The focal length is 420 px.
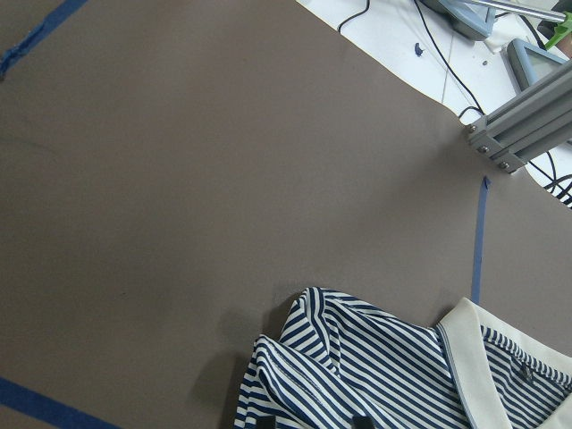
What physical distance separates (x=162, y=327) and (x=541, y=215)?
1.438 feet

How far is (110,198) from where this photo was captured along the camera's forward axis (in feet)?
0.835

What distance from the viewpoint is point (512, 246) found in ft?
1.402

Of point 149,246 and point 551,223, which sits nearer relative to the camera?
point 149,246

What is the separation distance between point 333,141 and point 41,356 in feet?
0.872

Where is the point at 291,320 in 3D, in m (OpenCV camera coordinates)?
(0.003, 0.067, 0.269)

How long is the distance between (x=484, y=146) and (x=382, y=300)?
0.781 ft

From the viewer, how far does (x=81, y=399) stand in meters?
0.208

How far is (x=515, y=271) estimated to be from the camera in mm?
413

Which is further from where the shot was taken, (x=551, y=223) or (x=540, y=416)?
(x=551, y=223)

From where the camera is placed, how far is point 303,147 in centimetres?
34.6

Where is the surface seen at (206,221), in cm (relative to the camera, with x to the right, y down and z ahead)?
(-5.4, 0.3, 27.8)

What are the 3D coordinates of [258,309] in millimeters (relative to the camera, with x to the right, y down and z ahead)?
(-18, 60, 270)

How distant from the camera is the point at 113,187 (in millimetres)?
258

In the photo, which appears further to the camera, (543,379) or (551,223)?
(551,223)

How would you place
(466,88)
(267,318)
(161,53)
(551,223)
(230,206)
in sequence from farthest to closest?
(466,88) → (551,223) → (161,53) → (230,206) → (267,318)

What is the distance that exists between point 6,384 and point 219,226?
0.467 ft

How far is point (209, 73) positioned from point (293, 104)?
0.075 meters

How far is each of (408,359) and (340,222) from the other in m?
0.114

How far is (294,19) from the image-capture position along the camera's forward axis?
407 mm

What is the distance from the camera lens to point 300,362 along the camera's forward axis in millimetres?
244

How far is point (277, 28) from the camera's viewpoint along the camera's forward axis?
390mm

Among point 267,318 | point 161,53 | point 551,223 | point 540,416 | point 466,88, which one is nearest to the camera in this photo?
point 267,318
